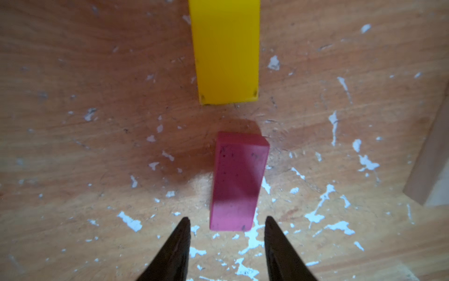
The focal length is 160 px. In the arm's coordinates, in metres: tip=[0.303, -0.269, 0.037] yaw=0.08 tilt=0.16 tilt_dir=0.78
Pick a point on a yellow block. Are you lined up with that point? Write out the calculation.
Yellow block: at (225, 20)
Going straight down, the gripper lands at: (227, 222)
Gap right in the picture ≈ 0.000 m
Gap up in the picture ≈ 0.098 m
Picture right, in the arm's axes = (cos(yaw), sin(yaw)) = (cos(0.08), sin(0.08)) = (0.997, 0.080)
Picture up, in the arm's axes = (-sin(yaw), cos(yaw)) = (-0.080, 0.997)
Move = gap right × picture right + gap up × picture up = 0.000 × (0.997, 0.080) + 0.098 × (-0.080, 0.997) = (-0.008, 0.098) m
Target = tip + move = (0.303, -0.269) + (-0.008, 0.098) = (0.295, -0.171) m
Length of the move = √((-0.008)² + 0.098²) = 0.098 m
Lined up (within 0.02 m)? 0.098 ≥ 0.02, so no
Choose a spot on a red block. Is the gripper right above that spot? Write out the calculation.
Red block: at (242, 150)
Going straight down, the gripper lands at: (227, 222)
Gap right in the picture ≈ 0.009 m
Gap up in the picture ≈ 0.045 m
Picture right, in the arm's axes = (cos(yaw), sin(yaw)) = (cos(0.08), sin(0.08)) = (0.997, 0.080)
Picture up, in the arm's axes = (-sin(yaw), cos(yaw)) = (-0.080, 0.997)
Move = gap right × picture right + gap up × picture up = 0.009 × (0.997, 0.080) + 0.045 × (-0.080, 0.997) = (0.005, 0.046) m
Target = tip + move = (0.303, -0.269) + (0.005, 0.046) = (0.308, -0.223) m
Length of the move = √(0.005² + 0.046²) = 0.046 m
Lined up (within 0.02 m)? 0.046 ≥ 0.02, so no
